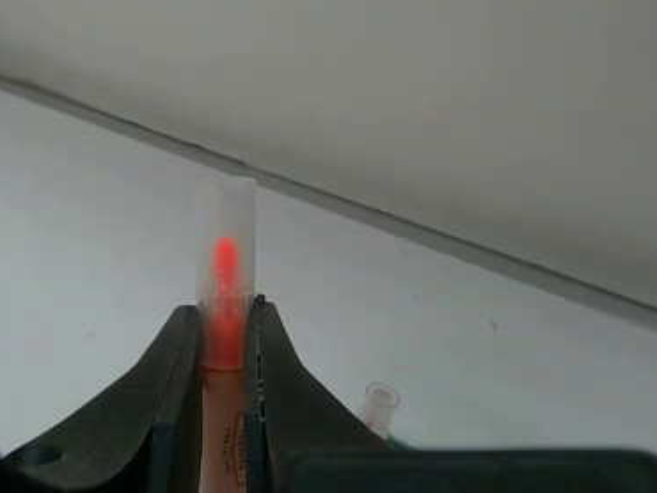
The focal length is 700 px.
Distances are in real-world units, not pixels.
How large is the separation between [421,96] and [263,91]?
130 mm

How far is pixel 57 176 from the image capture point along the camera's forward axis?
0.555 metres

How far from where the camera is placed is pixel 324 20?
0.413m

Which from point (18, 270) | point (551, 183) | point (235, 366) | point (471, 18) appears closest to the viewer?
point (235, 366)

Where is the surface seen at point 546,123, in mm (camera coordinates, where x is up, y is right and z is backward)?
(63, 110, -369)

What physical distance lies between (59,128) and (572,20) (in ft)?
1.495

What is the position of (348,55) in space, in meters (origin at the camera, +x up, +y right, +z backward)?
(0.114, 0.012, -0.420)

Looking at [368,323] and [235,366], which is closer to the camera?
[235,366]

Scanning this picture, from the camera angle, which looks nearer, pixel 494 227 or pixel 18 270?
pixel 494 227

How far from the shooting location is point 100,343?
1.351 ft

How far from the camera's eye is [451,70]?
382 millimetres

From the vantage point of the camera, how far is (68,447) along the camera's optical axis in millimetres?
73

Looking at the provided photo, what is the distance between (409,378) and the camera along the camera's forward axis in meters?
0.370

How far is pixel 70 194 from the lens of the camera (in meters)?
0.533

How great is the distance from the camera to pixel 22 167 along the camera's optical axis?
1.876 feet

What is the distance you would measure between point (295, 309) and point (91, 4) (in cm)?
32.0

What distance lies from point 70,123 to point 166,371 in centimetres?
57.4

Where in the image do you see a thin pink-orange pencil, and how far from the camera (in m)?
(224,263), 0.140 m
